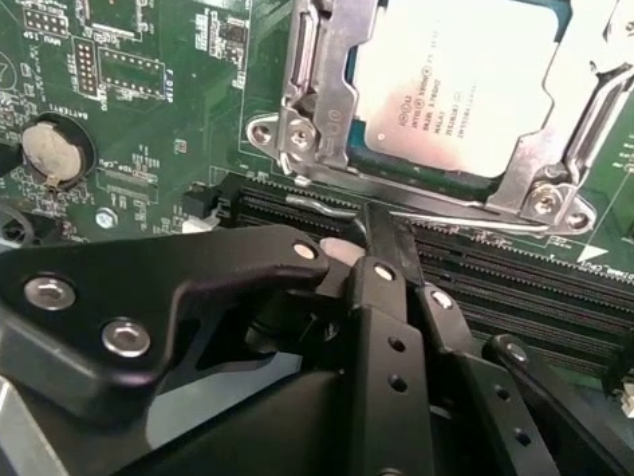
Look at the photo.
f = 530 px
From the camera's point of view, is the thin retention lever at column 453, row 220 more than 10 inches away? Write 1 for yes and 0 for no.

0

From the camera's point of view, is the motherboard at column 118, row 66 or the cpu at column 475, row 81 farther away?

The motherboard.

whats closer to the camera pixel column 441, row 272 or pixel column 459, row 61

Pixel column 459, row 61.

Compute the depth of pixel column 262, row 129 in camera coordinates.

Roughly 6.4 inches.

